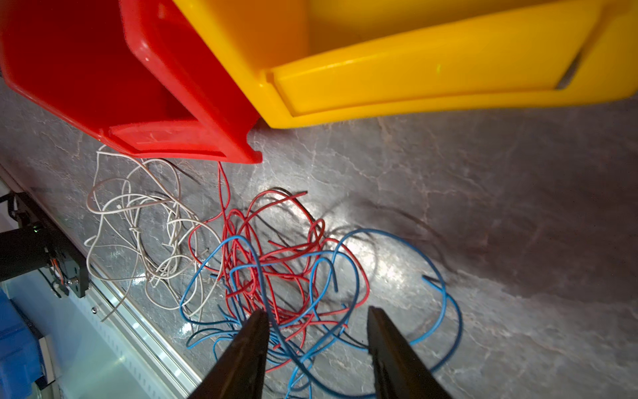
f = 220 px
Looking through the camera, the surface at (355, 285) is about 5.7 in away.
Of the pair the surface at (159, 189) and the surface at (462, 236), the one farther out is the surface at (159, 189).
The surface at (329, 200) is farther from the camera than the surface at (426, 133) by 1.2 in.
